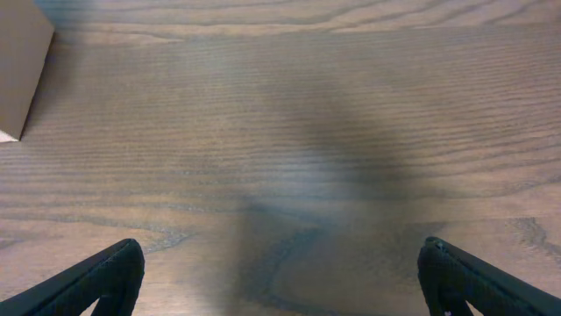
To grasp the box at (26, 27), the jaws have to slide left.
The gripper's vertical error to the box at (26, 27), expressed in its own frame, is 7.1 cm up.
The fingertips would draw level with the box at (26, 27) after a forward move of 19.6 cm.
